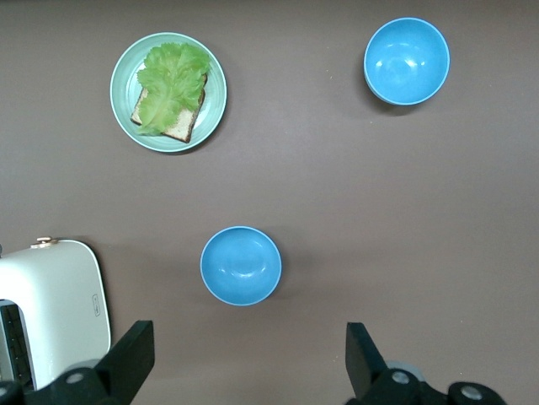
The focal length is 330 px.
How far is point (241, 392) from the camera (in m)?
0.611
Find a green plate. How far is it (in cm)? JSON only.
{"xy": [126, 89], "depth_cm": 56.0}
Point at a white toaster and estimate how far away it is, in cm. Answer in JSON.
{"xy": [55, 326], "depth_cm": 46.0}
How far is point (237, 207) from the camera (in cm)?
58.5
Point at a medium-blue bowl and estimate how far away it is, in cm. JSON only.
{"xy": [407, 54], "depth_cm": 54.7}
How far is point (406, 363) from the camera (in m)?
0.599
